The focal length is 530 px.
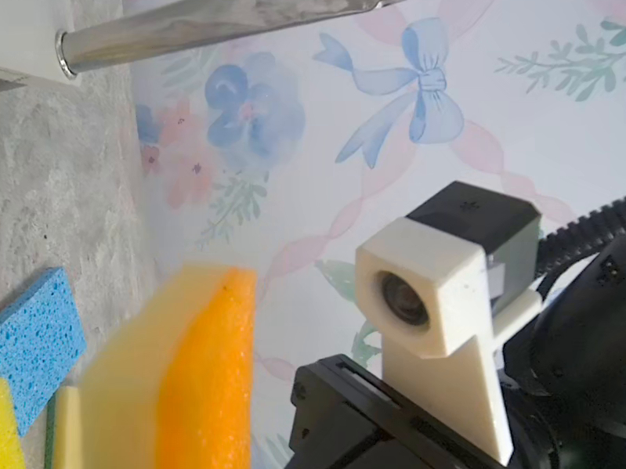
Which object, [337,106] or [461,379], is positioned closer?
[461,379]

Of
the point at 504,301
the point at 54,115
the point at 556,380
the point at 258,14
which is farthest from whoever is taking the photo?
the point at 54,115

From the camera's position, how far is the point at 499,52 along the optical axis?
728mm

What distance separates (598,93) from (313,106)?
31.7 cm

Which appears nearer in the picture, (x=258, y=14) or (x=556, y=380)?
(x=556, y=380)

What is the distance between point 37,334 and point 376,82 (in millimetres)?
530

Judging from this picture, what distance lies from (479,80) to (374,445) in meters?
0.609

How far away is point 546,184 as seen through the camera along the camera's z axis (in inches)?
28.75

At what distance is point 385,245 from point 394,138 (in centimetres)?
58.3

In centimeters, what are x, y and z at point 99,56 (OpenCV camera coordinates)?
(-14.7, -11.4, 34.5)

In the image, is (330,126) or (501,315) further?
(330,126)

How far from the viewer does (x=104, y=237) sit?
525 mm

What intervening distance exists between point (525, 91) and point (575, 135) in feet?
0.242

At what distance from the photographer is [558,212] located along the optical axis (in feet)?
2.397

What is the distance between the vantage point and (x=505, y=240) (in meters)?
0.163

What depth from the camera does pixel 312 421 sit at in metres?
0.219

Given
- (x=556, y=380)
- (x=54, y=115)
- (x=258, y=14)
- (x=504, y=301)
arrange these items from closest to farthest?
(x=504, y=301), (x=556, y=380), (x=258, y=14), (x=54, y=115)

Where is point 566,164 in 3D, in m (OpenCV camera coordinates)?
(0.278, -0.072, 0.728)

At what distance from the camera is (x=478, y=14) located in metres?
0.728

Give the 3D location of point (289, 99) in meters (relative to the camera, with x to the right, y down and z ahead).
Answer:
(-0.041, -0.166, 0.740)

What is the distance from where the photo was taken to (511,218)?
17.0cm

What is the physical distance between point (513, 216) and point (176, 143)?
641 millimetres

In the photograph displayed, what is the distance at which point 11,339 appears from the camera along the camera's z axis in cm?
32.3
